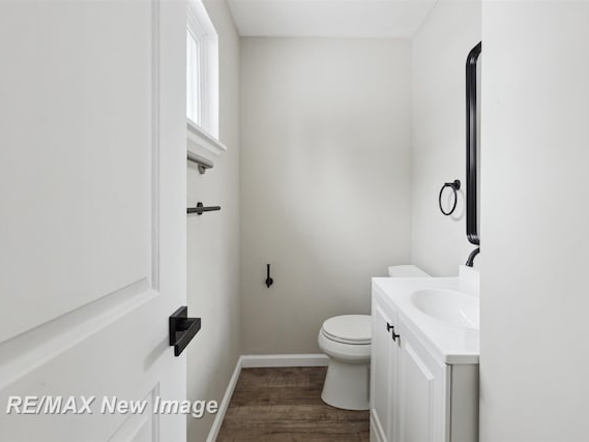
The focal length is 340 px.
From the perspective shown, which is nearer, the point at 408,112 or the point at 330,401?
the point at 330,401

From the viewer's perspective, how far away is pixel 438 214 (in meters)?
2.07

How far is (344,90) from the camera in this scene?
256 centimetres

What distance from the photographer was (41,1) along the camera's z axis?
0.37 meters

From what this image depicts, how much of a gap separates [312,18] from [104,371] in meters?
2.44

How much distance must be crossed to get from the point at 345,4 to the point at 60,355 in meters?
2.39

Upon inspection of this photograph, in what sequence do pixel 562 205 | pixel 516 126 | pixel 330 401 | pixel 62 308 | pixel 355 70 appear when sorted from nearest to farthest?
pixel 62 308 < pixel 562 205 < pixel 516 126 < pixel 330 401 < pixel 355 70

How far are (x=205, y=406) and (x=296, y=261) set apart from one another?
1.20 m

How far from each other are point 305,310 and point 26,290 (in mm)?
2386

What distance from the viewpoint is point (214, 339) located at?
1.85 meters

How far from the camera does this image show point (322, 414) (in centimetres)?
199

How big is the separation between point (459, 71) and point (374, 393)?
1.72m

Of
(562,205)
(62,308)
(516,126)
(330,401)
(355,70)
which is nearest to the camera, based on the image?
(62,308)

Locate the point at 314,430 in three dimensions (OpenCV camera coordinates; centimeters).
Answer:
(11, 115, 186)

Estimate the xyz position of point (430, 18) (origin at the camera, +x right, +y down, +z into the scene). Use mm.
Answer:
(894, -1335, 2196)

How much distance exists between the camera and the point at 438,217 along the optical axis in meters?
2.07

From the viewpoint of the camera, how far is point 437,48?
2.07 meters

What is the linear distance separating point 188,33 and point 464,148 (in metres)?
1.51

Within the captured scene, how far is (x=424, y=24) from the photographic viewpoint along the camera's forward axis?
2290mm

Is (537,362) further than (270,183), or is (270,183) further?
(270,183)

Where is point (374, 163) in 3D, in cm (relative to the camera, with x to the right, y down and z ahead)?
(61, -44, 257)

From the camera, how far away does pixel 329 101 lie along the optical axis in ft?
8.41

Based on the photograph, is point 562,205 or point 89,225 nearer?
point 89,225
